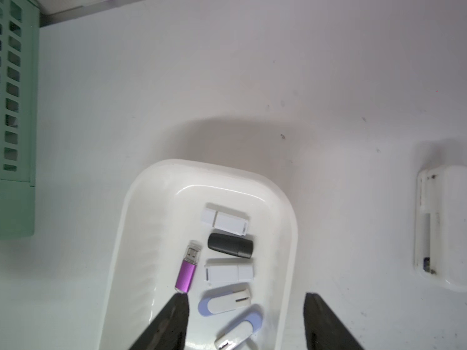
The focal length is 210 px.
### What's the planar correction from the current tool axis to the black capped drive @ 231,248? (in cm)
Shift 1.0 centimeters to the left and 7.5 centimeters down.

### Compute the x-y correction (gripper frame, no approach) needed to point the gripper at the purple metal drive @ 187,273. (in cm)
The in-plane displacement from the gripper axis to the purple metal drive @ 187,273 amounts to 6.1 centimeters to the left and 10.4 centimeters down.

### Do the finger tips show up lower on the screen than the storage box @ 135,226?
Yes.

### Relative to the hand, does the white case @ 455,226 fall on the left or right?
For the white case @ 455,226, it's right.

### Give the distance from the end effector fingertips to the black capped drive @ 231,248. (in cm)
About 14.1 centimeters.

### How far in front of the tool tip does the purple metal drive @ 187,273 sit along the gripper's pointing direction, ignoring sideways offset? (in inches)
4.4 inches in the pointing direction.

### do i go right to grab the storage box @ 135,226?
no

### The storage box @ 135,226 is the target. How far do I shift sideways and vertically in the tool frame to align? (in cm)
The sideways and vertical offset from the gripper's axis to the storage box @ 135,226 is 10.7 centimeters to the left and 4.2 centimeters down.

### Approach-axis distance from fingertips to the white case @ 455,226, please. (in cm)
8.6 centimeters ahead.

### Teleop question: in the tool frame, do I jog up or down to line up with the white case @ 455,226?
In the gripper frame, the vertical direction toward the white case @ 455,226 is down.

